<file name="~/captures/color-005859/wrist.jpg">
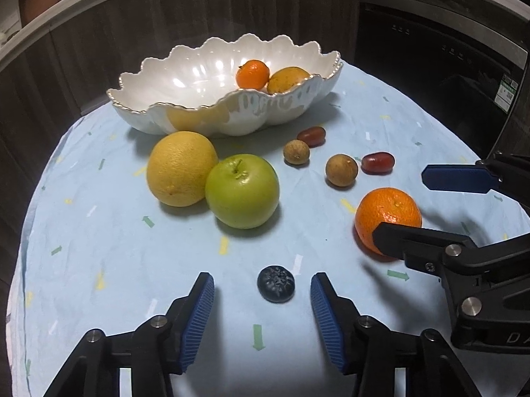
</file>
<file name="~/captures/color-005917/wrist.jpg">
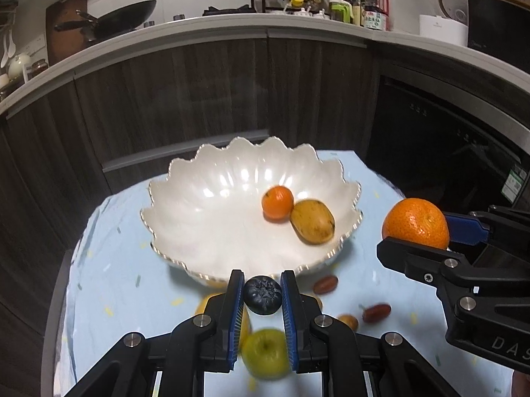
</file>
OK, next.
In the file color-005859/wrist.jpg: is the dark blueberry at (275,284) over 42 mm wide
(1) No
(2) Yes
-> 1
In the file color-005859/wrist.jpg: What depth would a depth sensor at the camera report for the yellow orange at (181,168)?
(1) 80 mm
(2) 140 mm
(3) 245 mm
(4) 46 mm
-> 2
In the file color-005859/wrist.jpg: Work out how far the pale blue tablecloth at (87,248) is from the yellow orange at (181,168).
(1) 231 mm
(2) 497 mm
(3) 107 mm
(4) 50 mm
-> 3
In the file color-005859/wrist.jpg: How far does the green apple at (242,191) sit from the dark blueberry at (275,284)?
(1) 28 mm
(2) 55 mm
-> 2
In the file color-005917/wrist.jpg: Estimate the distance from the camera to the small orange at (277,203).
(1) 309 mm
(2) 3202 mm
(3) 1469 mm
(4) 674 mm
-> 1
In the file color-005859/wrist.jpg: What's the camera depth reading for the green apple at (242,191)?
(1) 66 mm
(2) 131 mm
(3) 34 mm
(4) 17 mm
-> 2
